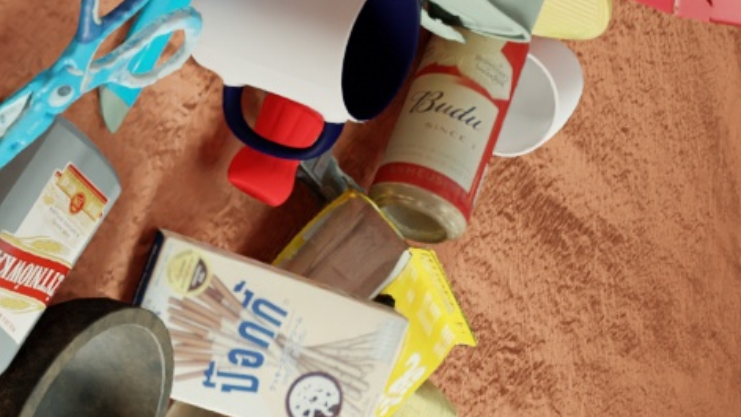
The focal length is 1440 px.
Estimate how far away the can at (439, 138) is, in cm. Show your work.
Endpoints: (482, 36), (405, 239)
Real span ≈ 14.4 cm
Span in pixels = sqrt((482 - 405)^2 + (239 - 36)^2) = 217 px
Distance from the camera = focal length * real span / span in pixels = 1440 * 14.4 / 217 = 95.6 cm
